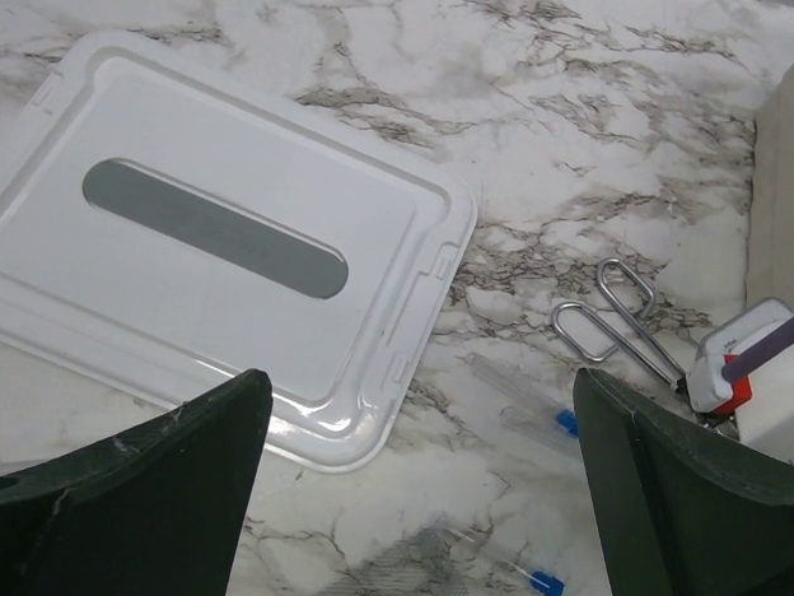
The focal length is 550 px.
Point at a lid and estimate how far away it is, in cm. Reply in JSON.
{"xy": [190, 236], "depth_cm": 33.5}
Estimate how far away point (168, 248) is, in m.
0.331
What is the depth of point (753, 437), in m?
0.206
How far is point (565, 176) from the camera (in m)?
0.412
